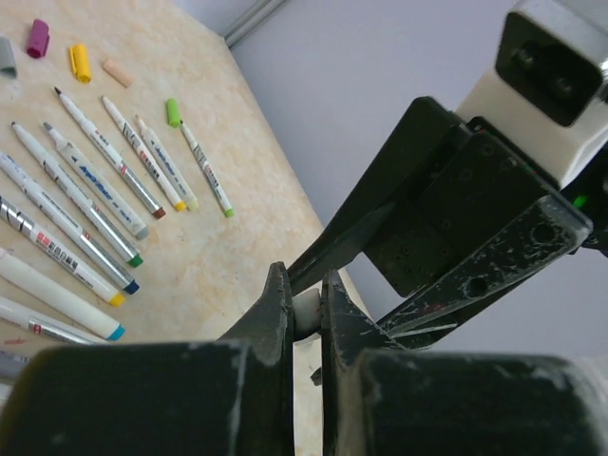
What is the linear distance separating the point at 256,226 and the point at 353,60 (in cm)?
43.6

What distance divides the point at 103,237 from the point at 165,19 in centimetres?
45.2

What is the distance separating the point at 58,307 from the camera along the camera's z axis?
0.728ft

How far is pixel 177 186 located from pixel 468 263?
1.004 ft

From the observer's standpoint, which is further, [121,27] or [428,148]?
[121,27]

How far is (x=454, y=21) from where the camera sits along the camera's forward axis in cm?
66.0

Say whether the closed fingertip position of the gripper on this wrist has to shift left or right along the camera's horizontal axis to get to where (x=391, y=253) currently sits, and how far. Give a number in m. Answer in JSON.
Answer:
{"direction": "right", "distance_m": 0.044}

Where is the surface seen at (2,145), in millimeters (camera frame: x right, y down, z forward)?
(-206, -56, 247)

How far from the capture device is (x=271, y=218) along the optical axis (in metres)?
0.545

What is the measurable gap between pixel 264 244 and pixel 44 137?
0.888ft

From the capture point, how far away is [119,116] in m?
0.353

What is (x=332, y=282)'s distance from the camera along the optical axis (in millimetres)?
125

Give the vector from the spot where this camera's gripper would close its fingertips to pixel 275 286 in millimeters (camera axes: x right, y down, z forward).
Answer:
(-12, -1, -33)

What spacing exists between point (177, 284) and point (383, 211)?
21.3 cm

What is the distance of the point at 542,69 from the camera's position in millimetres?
135

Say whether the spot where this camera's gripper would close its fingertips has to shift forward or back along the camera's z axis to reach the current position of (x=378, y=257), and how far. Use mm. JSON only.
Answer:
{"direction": "forward", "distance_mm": 59}

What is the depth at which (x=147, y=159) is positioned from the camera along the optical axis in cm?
35.8

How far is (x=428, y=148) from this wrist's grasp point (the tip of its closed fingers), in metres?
0.077

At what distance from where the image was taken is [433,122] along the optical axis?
0.162 m

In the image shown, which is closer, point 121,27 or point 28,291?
point 28,291

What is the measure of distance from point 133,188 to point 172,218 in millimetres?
47

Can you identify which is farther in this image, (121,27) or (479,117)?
(121,27)

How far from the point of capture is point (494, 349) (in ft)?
0.112

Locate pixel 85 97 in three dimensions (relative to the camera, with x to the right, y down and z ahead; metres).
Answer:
(-0.204, -0.120, 0.337)

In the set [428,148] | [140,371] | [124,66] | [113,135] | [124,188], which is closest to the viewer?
[140,371]

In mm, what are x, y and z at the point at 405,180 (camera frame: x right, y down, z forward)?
(44, -22, 170)

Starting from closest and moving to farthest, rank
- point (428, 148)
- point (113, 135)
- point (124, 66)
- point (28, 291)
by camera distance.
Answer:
point (428, 148), point (28, 291), point (113, 135), point (124, 66)
